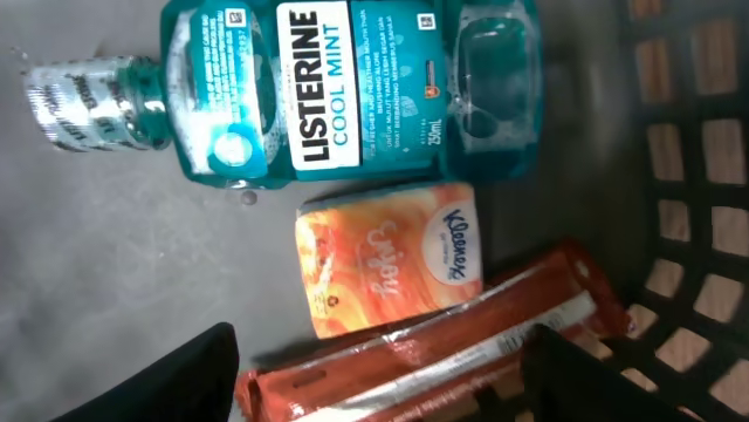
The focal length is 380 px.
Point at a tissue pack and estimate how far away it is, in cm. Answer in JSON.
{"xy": [392, 258], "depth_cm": 15.2}
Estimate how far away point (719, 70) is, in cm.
14.0
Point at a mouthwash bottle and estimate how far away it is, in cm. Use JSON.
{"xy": [350, 87], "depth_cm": 12.6}
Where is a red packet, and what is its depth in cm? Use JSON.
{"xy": [445, 340], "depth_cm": 16.2}
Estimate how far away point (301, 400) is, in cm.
15.4
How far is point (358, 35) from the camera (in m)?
0.124
